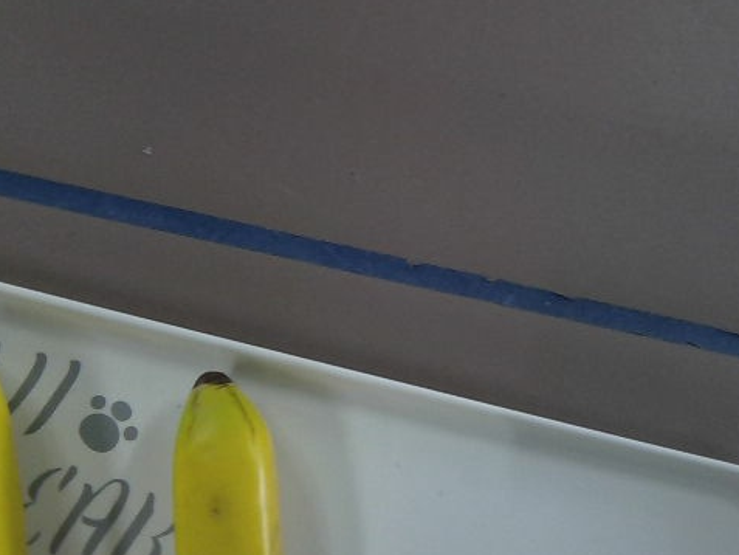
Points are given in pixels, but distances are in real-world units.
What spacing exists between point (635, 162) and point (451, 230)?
0.086 m

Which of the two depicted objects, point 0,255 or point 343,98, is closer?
point 0,255

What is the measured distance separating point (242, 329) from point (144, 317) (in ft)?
0.117

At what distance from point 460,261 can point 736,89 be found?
14.8cm

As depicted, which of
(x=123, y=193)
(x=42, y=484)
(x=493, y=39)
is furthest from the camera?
(x=493, y=39)

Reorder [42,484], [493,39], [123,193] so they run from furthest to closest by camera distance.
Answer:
[493,39] > [123,193] > [42,484]

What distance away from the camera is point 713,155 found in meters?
0.304

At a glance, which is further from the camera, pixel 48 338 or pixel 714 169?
pixel 714 169

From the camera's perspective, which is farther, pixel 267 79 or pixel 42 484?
pixel 267 79

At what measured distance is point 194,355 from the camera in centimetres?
26.5

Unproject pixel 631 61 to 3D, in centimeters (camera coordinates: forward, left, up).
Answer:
(30.8, -11.3, 9.3)

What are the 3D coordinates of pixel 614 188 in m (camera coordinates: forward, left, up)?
(0.297, -0.102, 0.037)

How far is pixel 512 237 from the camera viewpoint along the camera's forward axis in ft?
0.946

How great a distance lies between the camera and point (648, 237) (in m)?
0.295

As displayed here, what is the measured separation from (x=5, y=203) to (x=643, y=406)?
0.255 m

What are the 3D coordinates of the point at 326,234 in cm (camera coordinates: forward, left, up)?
(28.1, 1.7, 1.7)

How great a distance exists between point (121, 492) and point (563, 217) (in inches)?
7.76

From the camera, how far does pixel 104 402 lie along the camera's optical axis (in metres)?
0.260

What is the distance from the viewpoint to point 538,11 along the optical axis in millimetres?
307

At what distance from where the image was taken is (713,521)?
273 mm

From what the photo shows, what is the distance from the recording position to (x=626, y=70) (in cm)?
30.7

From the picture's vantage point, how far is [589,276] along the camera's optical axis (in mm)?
289

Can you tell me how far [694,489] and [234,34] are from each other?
25.4 centimetres
